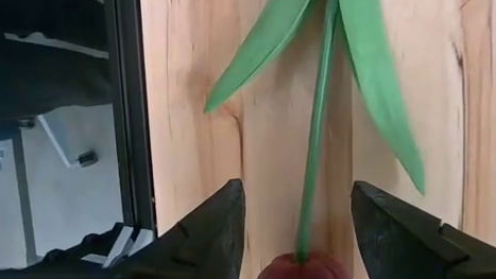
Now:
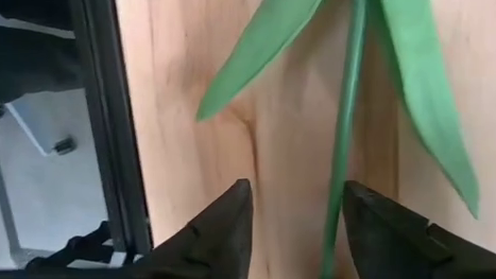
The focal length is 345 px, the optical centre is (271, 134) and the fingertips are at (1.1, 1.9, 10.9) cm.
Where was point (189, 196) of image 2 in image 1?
[188, 180]
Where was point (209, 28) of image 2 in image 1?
[210, 45]
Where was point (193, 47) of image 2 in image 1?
[198, 59]
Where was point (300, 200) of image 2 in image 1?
[276, 183]
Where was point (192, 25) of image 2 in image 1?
[198, 42]
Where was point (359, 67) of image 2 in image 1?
[328, 75]
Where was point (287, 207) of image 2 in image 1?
[266, 189]
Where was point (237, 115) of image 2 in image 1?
[229, 111]
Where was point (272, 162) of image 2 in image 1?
[255, 151]
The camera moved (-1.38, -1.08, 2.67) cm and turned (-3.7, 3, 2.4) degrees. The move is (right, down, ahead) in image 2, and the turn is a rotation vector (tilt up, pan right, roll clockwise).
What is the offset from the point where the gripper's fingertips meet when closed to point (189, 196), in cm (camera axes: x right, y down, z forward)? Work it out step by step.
Same point in image 1: (188, 180)
Lens distortion: small
With the camera's turn undone = (188, 180) rotated by (3.7, -3, -2.4) degrees = (171, 162)
Disparity in y = 162 − 196 = -34 px
Pixels from centre = 162 − 134 = 28 px
Depth = (focal length × move down − pixels from centre × move ahead) ÷ disparity = (345 × (-1.08) − 28 × 2.67) ÷ (-34) = (-372.6 − 74.76) ÷ (-34) = -447.36 ÷ (-34) = 13.2 cm
Right of the camera = (x − centre x) × depth ÷ focal length = (189 − 271) × 13.2 ÷ 345 = -3.1 cm
Down from the camera = (y − centre y) × depth ÷ focal length = (196 − 134) × 13.2 ÷ 345 = 2.4 cm
Offset = (right, down, depth) − fingertips = (-3.1, 2.4, 13.2) − (1.1, 1.9, 10.9) = (-4.2, 0.5, 2.3) cm
Between the fingers? no
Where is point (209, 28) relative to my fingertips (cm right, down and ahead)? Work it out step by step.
Same point in image 1: (210, 45)
Lens distortion: small
With the camera's turn undone = (210, 45) rotated by (3.7, -3, -2.4) degrees = (186, 23)
Disparity in x = 186 − 209 = -23 px
Pixels from centre = 186 − 271 = -85 px
Depth = (focal length × move right − pixels from centre × move ahead) ÷ disparity = (345 × (-1.38) − (-85) × 2.67) ÷ (-23) = (-476.1 − (-226.95)) ÷ (-23) = -249.15 ÷ (-23) = 10.8 cm
Right of the camera = (x − centre x) × depth ÷ focal length = (209 − 271) × 10.8 ÷ 345 = -1.9 cm
Down from the camera = (y − centre y) × depth ÷ focal length = (28 − 134) × 10.8 ÷ 345 = -3.3 cm
Offset = (right, down, depth) − fingertips = (-1.9, -3.3, 10.8) − (1.1, 1.9, 10.9) = (-3.0, -5.2, -0.1) cm
Between the fingers? no
